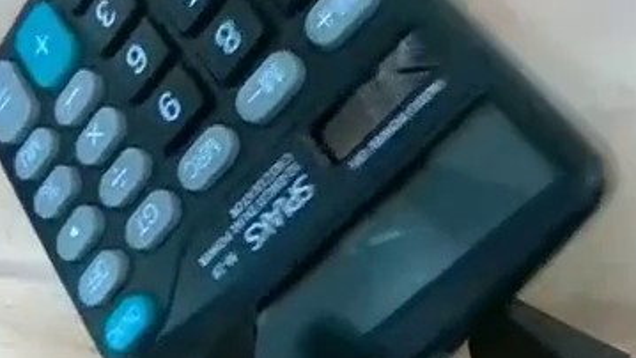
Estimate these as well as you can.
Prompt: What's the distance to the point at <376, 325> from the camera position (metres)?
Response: The depth is 0.102 m.

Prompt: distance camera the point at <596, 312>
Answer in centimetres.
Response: The point at <596, 312> sits about 11.9 cm away.

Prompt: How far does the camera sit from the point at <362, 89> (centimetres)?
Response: Somewhere near 10.8 cm.

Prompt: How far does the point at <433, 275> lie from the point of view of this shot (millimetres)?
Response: I'd say 99 mm.

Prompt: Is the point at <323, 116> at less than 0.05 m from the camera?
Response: No.

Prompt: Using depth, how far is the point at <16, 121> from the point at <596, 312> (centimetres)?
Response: Approximately 14.8 cm.

